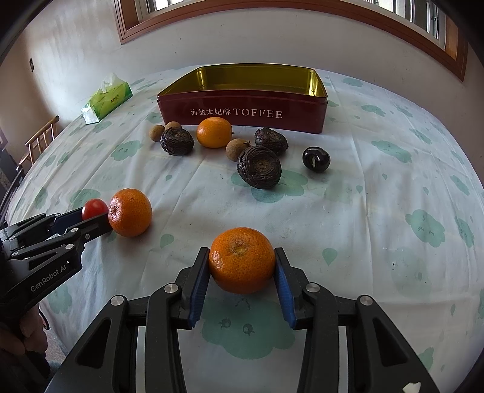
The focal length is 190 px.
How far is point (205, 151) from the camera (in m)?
0.202
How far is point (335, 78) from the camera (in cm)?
37.0
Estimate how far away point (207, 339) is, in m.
0.097
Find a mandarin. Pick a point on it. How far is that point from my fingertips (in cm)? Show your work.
Where the fingertips would meet: pixel (243, 256), depth ≈ 12.9 cm
Mandarin: pixel (242, 259), depth ≈ 9.7 cm
Ahead = object depth − fingertip depth = 9.7 − 12.9 = -3.2 cm
Right of the fingertips ≈ -0.1 cm
Down from the fingertips ≈ -0.7 cm
Distance = √(ahead² + right² + down²) = √((-3.2)² + (-0.1)² + (-0.7)²) = 3.3 cm
